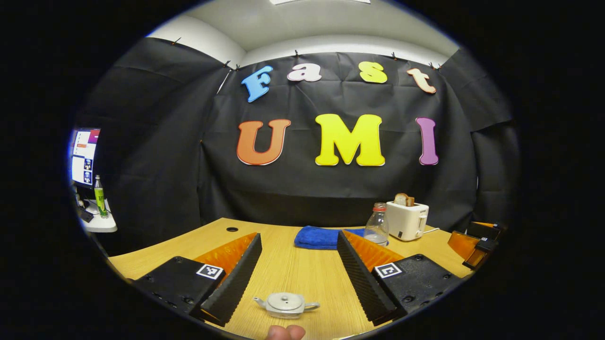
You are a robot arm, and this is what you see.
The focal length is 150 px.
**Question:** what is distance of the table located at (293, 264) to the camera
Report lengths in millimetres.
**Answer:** 362 mm

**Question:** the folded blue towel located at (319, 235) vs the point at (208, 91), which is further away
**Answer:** the point at (208, 91)

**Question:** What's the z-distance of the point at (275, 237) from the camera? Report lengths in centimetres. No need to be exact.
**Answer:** 56 cm

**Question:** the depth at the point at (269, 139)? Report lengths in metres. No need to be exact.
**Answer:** 0.77 m

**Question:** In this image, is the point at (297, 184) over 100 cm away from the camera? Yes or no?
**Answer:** no

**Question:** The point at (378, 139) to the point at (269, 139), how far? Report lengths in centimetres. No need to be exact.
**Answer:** 57 cm

